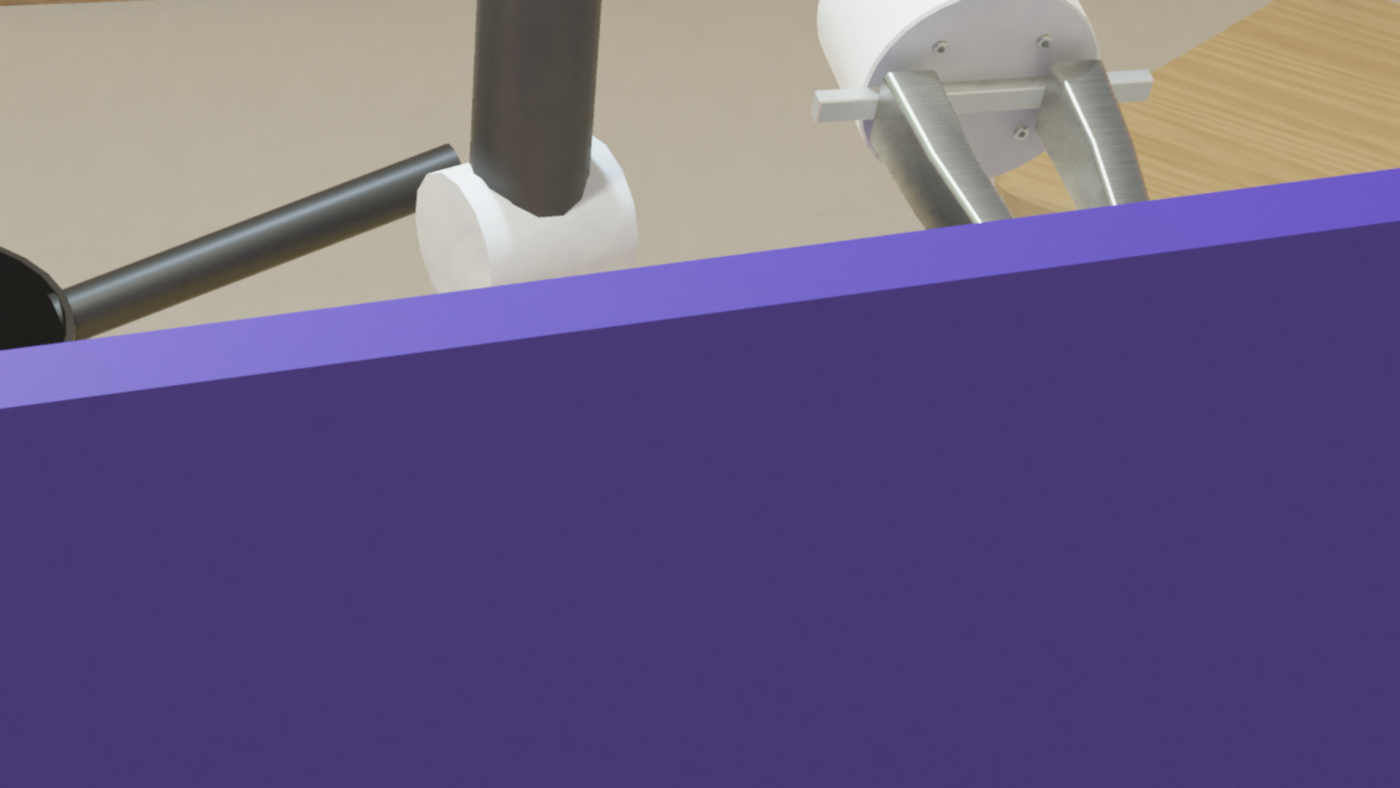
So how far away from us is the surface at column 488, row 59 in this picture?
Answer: 1.31 m
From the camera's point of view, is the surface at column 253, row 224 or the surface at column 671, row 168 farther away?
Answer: The surface at column 671, row 168
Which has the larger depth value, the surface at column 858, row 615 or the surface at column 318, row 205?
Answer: The surface at column 318, row 205
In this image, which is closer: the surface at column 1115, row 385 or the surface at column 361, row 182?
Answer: The surface at column 1115, row 385
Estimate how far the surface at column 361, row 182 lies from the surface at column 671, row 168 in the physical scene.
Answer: 1.98 m
